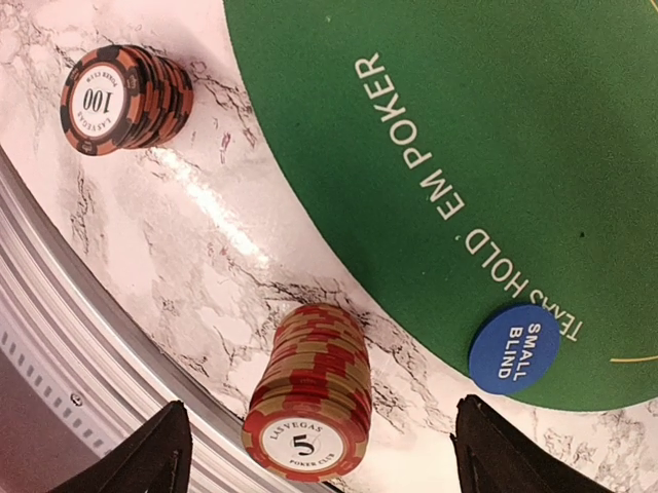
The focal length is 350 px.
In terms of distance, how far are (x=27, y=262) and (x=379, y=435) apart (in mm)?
230

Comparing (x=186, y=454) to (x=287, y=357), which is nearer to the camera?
(x=186, y=454)

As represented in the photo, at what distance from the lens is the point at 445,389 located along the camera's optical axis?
0.16 meters

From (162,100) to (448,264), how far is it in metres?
0.13

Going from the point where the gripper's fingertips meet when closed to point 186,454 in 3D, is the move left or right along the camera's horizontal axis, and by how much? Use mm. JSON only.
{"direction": "left", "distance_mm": 41}

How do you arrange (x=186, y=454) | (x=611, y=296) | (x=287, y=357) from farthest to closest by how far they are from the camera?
(x=611, y=296) > (x=287, y=357) > (x=186, y=454)

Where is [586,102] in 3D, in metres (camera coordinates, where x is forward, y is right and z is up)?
(0.116, 0.116, 0.062)

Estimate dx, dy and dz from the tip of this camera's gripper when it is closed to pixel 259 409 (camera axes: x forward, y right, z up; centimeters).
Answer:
(0.4, -1.9, 0.2)

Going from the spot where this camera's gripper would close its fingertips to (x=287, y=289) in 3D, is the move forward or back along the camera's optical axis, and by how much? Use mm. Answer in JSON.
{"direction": "forward", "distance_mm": 57}

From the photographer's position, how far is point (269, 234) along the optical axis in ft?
0.48

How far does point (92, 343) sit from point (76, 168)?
0.10 metres

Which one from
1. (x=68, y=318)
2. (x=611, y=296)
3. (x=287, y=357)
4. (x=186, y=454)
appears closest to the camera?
(x=186, y=454)

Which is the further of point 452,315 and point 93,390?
point 93,390

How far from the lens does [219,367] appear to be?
0.540 ft

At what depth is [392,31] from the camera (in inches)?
4.68

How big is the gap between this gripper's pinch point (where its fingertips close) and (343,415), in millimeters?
6

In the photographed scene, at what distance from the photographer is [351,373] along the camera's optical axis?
10.6 cm

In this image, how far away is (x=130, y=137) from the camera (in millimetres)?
106

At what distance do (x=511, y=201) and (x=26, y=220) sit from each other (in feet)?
0.83

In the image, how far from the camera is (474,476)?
0.08 meters

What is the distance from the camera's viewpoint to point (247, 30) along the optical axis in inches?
4.85

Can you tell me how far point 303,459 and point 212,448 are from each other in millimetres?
117

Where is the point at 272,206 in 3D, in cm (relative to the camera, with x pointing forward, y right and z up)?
(14.2, -1.9, 1.5)

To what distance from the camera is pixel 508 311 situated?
0.14 m

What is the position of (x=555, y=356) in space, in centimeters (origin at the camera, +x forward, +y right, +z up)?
(14.5, 11.9, -5.7)

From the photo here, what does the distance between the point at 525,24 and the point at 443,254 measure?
4.18 inches

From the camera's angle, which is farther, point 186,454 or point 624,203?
point 624,203
